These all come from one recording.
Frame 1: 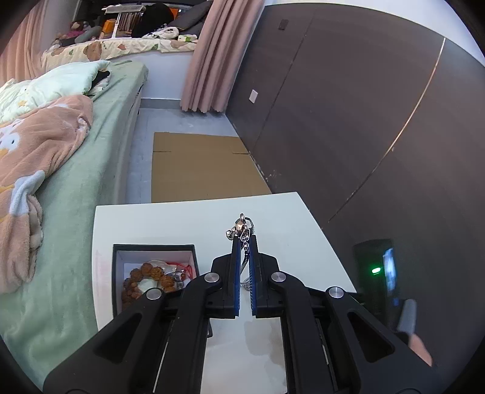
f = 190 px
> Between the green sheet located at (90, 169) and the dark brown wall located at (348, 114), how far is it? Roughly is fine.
Straight line: 89cm.
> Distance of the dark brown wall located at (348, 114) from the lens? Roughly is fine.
That's 64cm.
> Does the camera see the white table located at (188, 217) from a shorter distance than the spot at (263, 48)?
yes
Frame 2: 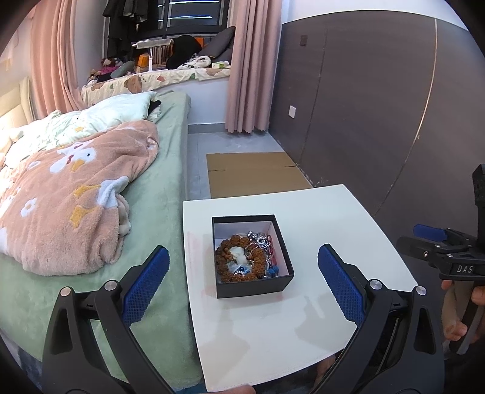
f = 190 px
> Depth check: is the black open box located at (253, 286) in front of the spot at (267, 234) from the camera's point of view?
yes
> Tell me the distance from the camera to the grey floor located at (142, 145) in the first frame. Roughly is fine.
About 108cm.
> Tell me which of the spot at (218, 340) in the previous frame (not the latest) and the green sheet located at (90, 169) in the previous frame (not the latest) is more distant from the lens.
The green sheet located at (90, 169) in the previous frame (not the latest) is the farther one.
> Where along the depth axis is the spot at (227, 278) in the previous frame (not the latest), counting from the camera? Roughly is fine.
The spot at (227, 278) in the previous frame (not the latest) sits about 8cm away.
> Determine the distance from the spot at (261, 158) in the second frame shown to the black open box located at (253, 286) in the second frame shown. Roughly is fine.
About 132cm apart.
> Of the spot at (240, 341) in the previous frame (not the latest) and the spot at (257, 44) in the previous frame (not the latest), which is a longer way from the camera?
The spot at (257, 44) in the previous frame (not the latest), by depth.
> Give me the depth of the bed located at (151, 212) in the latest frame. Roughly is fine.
Its depth is about 37cm.
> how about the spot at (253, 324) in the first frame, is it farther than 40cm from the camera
no
